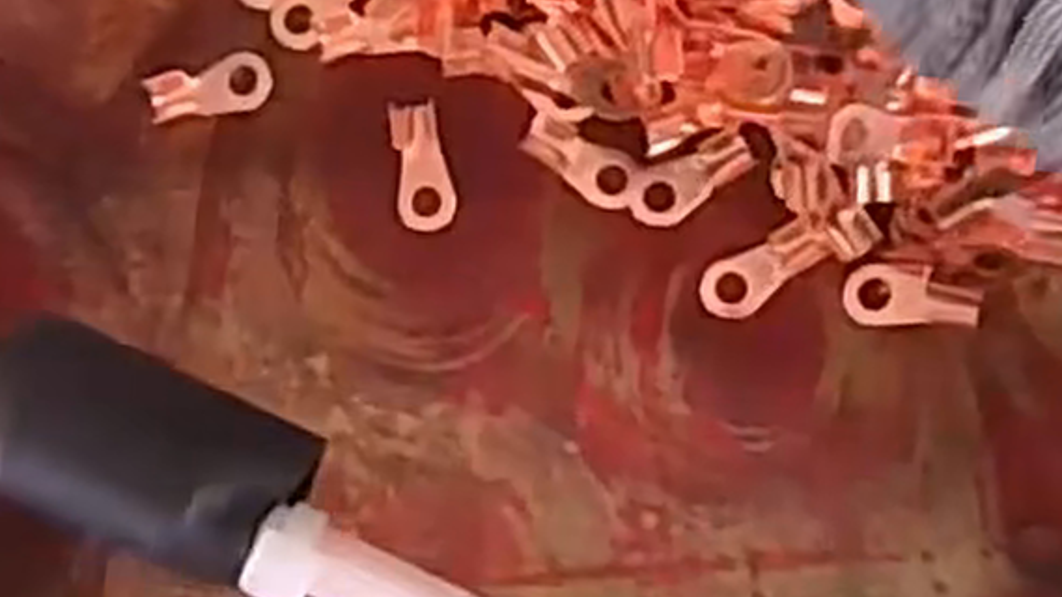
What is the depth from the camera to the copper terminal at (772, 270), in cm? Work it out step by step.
Edges: (702, 305), (826, 239)
Actual size across the line of sight ≈ 2.7 cm
Size in the image = √((826 − 702)² + (305 − 239)²) = 140 px
Focal length ≈ 1480 px
Distance = focal length × actual size ÷ size in the image = 1480 × 2.7 ÷ 140 = 28.5 cm
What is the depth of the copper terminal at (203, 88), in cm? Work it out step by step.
Edges: (149, 107), (273, 73)
Actual size across the line of sight ≈ 2.6 cm
Size in the image = √((273 − 149)² + (107 − 73)²) = 129 px
Distance = focal length × actual size ÷ size in the image = 1480 × 2.6 ÷ 129 = 29.8 cm
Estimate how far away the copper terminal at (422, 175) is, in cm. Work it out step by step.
Edges: (417, 102), (429, 233)
Actual size across the line of sight ≈ 2.6 cm
Size in the image = √((429 − 417)² + (233 − 102)²) = 132 px
Distance = focal length × actual size ÷ size in the image = 1480 × 2.6 ÷ 132 = 29.2 cm
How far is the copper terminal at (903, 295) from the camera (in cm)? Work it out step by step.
Edges: (841, 297), (982, 297)
Actual size across the line of sight ≈ 2.7 cm
Size in the image = 982 − 841 = 141 px
Distance = focal length × actual size ÷ size in the image = 1480 × 2.7 ÷ 141 = 28.3 cm
